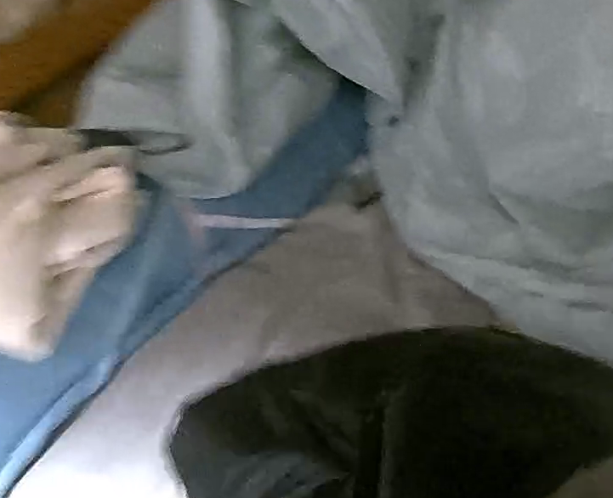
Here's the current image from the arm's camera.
Q: From where this photo was taken, how far away is the surface at x=525, y=53?
A: 36.0 centimetres.
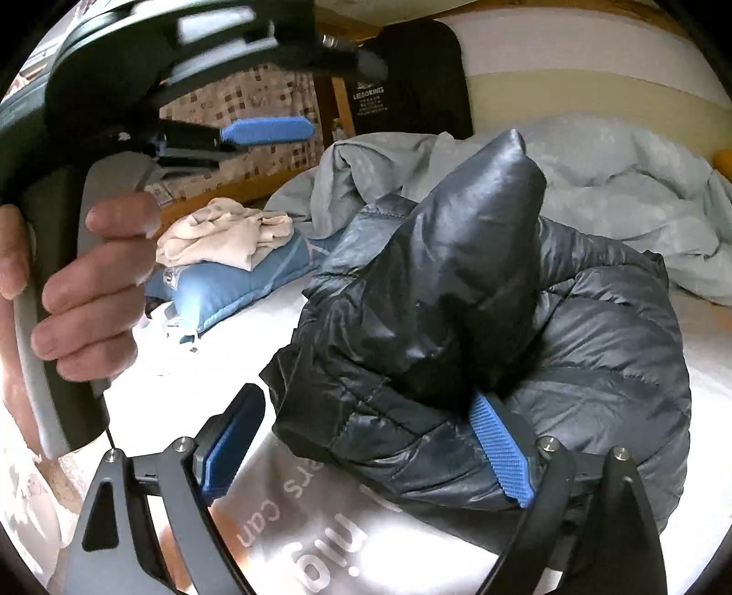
Q: From where this photo was taken, how far away is the surface at x=142, y=194?
A: 8.5 centimetres.
